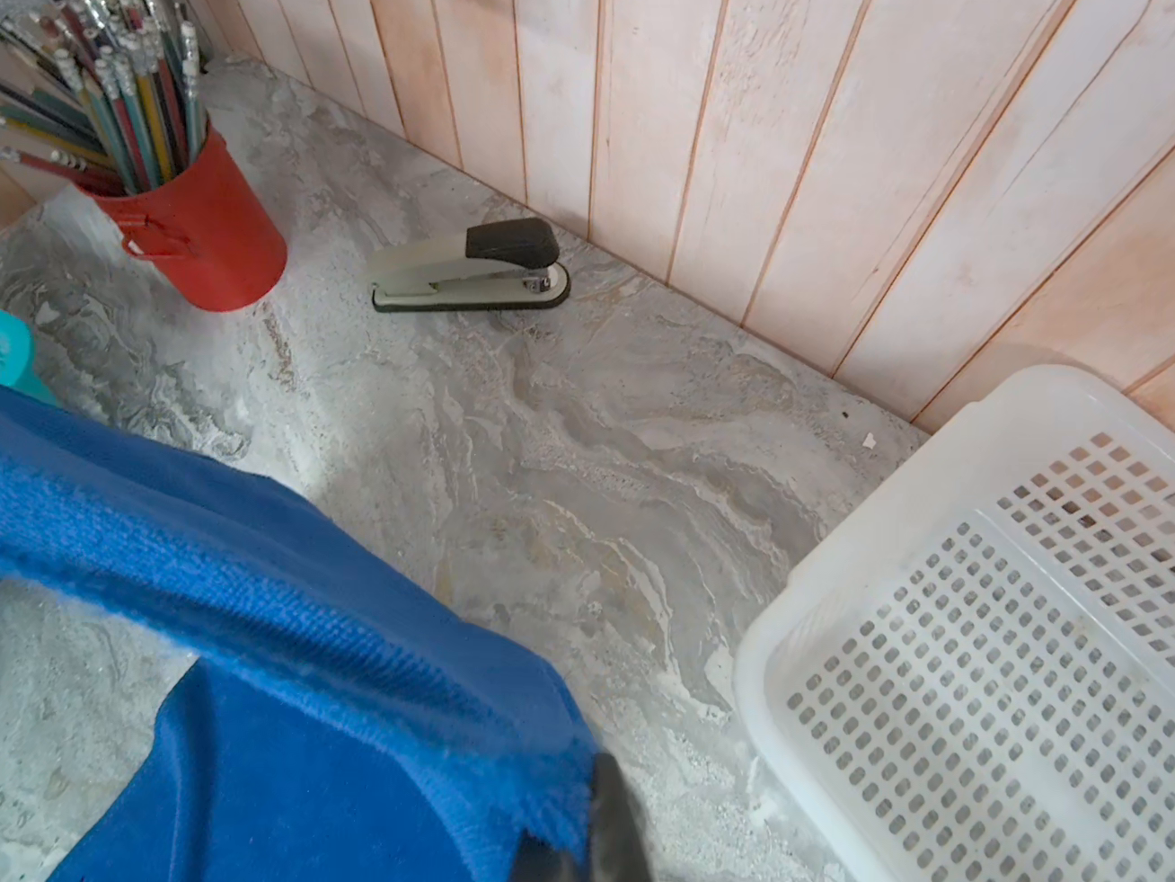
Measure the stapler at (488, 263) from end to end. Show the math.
True span ≈ 14.3 cm
Endpoints: (367, 267), (558, 262)
Span in pixels = sqrt((558 - 367)^2 + (267 - 262)^2) = 191 px
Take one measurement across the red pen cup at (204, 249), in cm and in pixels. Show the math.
True span ≈ 10.2 cm
Endpoints: (165, 183), (239, 307)
Span in pixels = sqrt((239 - 165)^2 + (307 - 183)^2) = 144 px
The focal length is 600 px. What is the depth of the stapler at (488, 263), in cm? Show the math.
Depth = focal length * true span / span in pixels = 600 * 14.3 / 191 = 44.9 cm
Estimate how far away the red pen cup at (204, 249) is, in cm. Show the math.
Depth = focal length * true span / span in pixels = 600 * 10.2 / 144 = 42.5 cm
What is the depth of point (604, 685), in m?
0.371
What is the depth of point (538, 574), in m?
0.398
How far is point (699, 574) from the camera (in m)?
0.395
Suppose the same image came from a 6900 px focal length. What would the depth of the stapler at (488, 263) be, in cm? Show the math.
Depth = focal length * true span / span in pixels = 6900 * 14.3 / 191 = 516.6 cm
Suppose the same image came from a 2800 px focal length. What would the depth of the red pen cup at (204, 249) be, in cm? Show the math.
Depth = focal length * true span / span in pixels = 2800 * 10.2 / 144 = 198.3 cm
